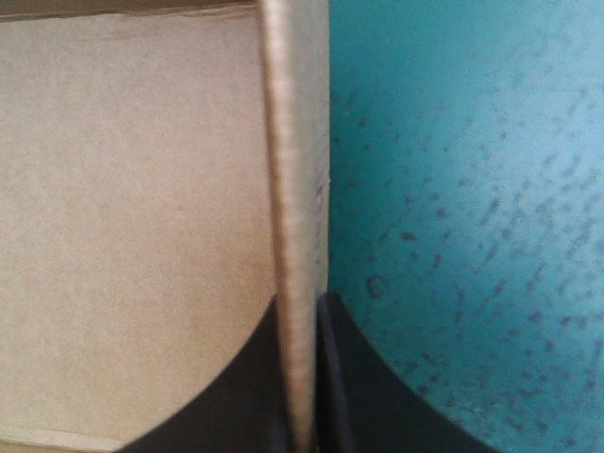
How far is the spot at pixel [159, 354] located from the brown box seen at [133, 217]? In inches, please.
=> approximately 2.1 inches
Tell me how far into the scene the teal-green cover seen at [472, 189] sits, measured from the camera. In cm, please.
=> approximately 17.1 centimeters
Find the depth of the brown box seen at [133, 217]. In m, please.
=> approximately 0.170 meters
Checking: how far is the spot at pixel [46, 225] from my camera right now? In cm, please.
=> approximately 17.8 centimeters
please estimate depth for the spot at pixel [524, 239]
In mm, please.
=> approximately 163 millimeters
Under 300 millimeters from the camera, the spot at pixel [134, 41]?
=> yes
